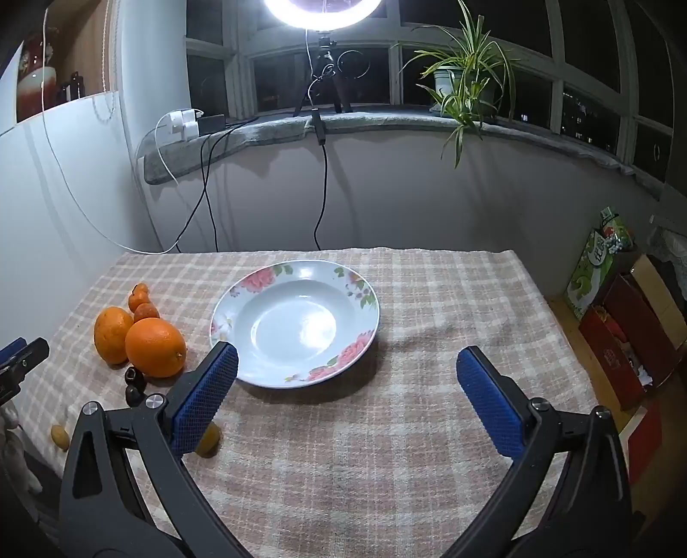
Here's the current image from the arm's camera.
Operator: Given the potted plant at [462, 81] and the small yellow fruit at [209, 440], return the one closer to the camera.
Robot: It's the small yellow fruit.
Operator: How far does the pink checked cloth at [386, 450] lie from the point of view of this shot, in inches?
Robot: 6.7 inches.
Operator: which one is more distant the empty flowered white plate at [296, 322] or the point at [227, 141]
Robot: The farther one is the point at [227, 141].
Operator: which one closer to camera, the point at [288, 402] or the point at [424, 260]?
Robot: The point at [288, 402] is nearer.
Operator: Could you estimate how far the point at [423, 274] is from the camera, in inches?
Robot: 13.9 inches.
